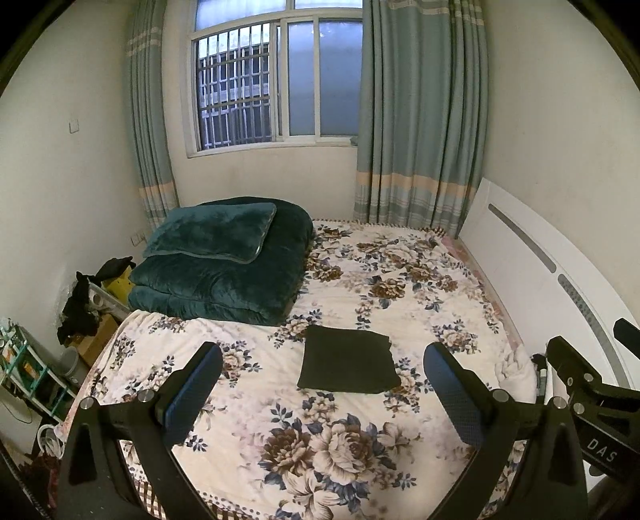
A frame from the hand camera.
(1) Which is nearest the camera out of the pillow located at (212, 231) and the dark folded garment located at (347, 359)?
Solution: The dark folded garment.
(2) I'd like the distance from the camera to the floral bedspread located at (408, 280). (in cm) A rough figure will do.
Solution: Around 111 centimetres.
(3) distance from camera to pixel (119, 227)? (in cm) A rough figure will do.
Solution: Around 157 centimetres.
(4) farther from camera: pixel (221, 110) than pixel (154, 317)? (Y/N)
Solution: Y.
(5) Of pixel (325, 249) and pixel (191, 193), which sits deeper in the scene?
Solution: Pixel (191, 193).
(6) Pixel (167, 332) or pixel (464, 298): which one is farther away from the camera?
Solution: Pixel (464, 298).
